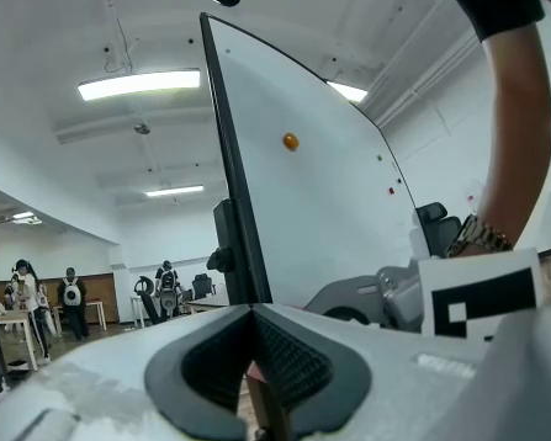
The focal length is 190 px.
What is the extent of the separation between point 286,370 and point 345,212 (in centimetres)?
31.6

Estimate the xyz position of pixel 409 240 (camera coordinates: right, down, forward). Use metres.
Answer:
(0.515, 0.081, 0.656)

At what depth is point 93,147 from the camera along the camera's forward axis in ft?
6.752

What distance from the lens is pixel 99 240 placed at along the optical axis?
329.9cm

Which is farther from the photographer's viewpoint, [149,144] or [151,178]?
[151,178]

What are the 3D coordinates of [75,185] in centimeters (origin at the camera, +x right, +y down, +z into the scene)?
(-350.9, -59.0, 216.5)

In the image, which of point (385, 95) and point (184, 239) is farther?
point (184, 239)

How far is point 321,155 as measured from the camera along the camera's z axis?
0.365 meters

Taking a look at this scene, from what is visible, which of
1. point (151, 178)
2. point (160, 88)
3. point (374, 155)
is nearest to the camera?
point (374, 155)

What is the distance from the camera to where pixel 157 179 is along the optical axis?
3.473 meters

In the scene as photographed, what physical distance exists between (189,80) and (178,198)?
342.4 centimetres

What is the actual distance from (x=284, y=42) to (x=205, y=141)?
197.9 centimetres

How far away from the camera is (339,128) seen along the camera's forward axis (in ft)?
1.697

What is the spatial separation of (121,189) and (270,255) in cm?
451.1

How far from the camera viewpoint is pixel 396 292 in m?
0.106

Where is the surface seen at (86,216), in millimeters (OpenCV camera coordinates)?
(-3494, -32, 2450)

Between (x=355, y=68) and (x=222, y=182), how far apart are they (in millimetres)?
3628

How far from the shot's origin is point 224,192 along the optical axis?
4.665 m

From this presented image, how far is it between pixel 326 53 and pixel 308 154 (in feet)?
9.737

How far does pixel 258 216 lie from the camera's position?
212mm

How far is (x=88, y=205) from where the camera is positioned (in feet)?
8.270

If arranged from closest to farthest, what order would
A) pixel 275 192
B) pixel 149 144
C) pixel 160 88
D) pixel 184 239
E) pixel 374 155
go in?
pixel 275 192 < pixel 374 155 < pixel 160 88 < pixel 149 144 < pixel 184 239

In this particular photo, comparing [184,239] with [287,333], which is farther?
[184,239]
